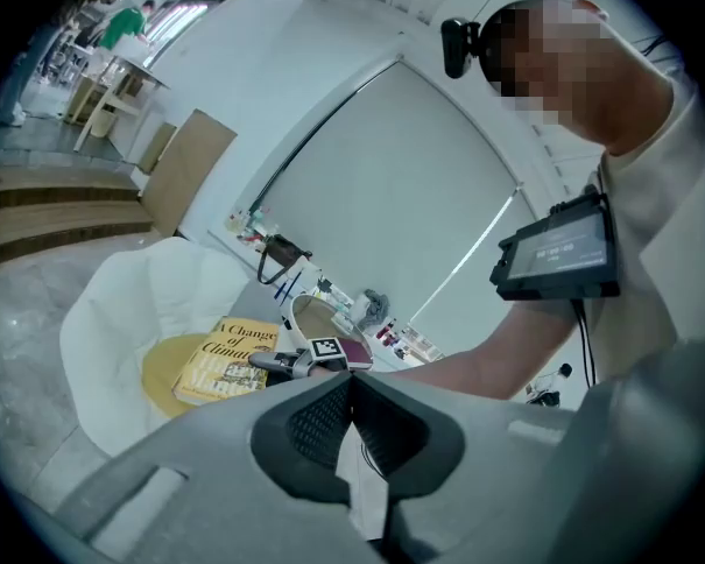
the book @ (x=224, y=361) depth value ... 0.30 m
the point at (x=354, y=210) depth value ... 1.39 m
the point at (x=378, y=149) depth value ... 1.28 m
the point at (x=267, y=206) depth value ... 1.32 m
the point at (x=226, y=330) depth value ... 0.38 m
the point at (x=427, y=174) depth value ... 1.32 m
